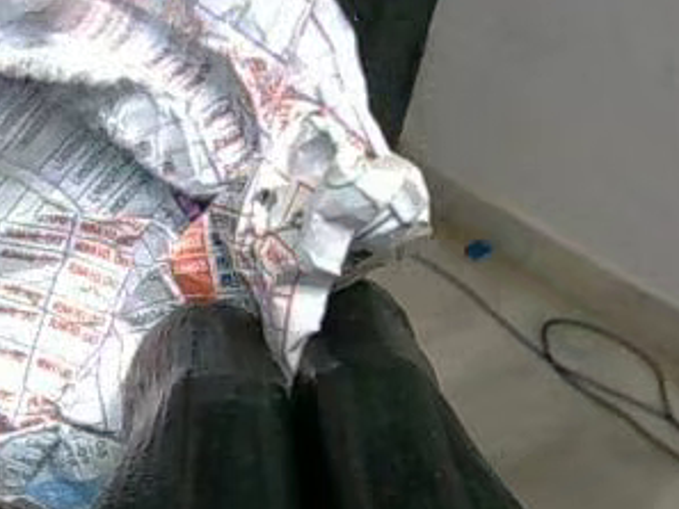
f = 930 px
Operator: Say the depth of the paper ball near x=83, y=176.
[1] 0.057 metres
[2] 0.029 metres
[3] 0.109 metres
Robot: [3]
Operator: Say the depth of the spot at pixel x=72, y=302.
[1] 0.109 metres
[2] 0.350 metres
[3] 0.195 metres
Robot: [1]
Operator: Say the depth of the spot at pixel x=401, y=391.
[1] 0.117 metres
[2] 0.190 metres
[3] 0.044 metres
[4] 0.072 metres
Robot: [4]
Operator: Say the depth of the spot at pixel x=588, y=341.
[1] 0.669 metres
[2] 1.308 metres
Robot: [2]
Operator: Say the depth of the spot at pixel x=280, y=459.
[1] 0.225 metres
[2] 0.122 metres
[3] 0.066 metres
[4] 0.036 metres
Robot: [3]
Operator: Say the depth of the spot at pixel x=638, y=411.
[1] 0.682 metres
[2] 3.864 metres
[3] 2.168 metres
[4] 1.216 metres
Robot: [4]
